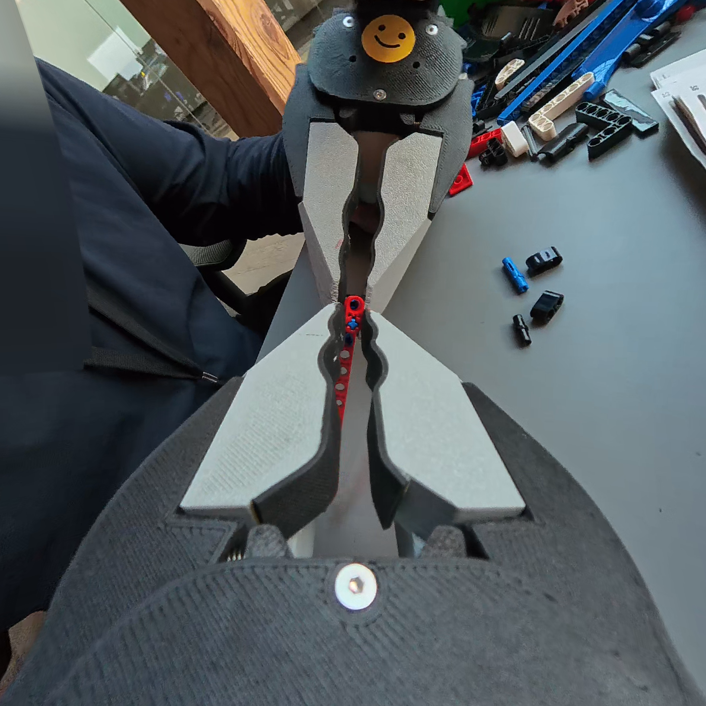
What's the range from the camera to the spot at (x=165, y=139)?
A: 36.1 centimeters B: 17.5 centimeters

A: 36.1 centimeters

Quick one: the spot at (x=351, y=132) or the spot at (x=167, y=253), which is farther out from the camera?
A: the spot at (x=351, y=132) B: the spot at (x=167, y=253)

B: the spot at (x=167, y=253)

Is the spot at (x=170, y=135) nearer than 30 centimeters to the camera or not?
A: Yes B: No

B: No

what is distance of the spot at (x=300, y=35) to the camera
A: 586.9 centimeters B: 351.6 centimeters

B: 351.6 centimeters

closer one? the spot at (x=197, y=10) / the spot at (x=270, y=122)
A: the spot at (x=197, y=10) B: the spot at (x=270, y=122)

A: the spot at (x=197, y=10)

